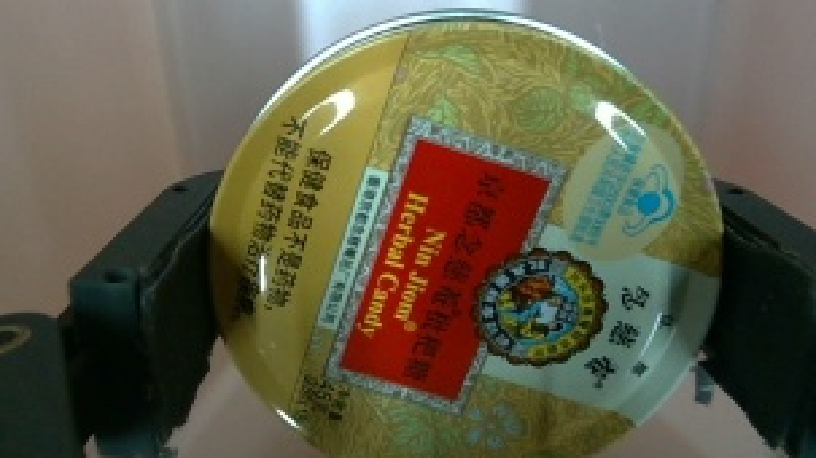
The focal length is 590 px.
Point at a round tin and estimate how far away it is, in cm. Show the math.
Position in the image: (464, 224)
Edge pixels: (291, 426), (636, 81)
Size in the image = sqrt((636 - 291)**2 + (426 - 81)**2) = 488 px
Actual size ~ 6.1 cm
Distance from the camera = focal length * actual size / size in the image = 590 * 6.1 / 488 = 7.4 cm
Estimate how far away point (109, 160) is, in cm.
16.0
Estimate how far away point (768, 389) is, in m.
0.069
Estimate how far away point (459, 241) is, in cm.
6.9
